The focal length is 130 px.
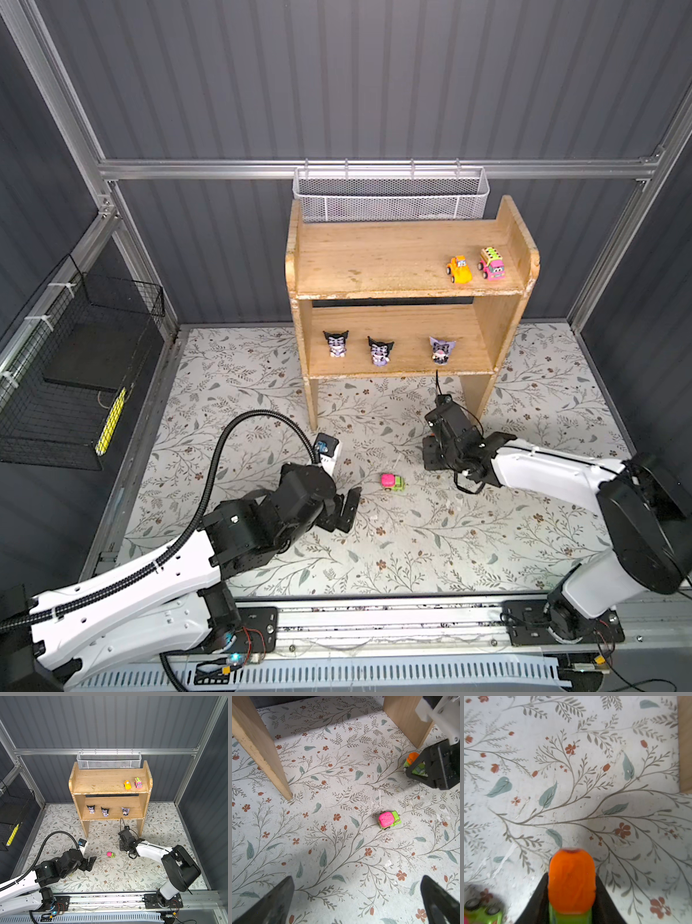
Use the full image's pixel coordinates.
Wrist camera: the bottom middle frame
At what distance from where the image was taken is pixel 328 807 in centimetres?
29.6

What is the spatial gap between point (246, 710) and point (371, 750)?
0.28m

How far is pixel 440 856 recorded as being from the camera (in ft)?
0.81

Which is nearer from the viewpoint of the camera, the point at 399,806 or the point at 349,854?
the point at 349,854

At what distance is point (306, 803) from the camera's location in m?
0.30

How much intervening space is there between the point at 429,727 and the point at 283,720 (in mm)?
424

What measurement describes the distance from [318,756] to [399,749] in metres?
0.24

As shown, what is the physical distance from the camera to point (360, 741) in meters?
0.38

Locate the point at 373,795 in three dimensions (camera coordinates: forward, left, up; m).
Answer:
(0.307, -0.067, 0.032)

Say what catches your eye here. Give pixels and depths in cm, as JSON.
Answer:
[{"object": "pink-and-green car", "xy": [389, 819], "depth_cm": 24.6}]

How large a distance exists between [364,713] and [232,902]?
56.0 centimetres

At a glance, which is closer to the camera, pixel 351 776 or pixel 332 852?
pixel 332 852

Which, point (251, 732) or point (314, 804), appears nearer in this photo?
point (251, 732)

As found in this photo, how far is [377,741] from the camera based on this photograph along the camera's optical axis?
379 mm

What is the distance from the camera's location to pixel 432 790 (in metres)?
0.31

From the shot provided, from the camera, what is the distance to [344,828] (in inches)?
10.85

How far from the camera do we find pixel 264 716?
425 mm

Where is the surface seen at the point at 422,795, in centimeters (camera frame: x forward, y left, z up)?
(30.5, -19.3, 3.5)
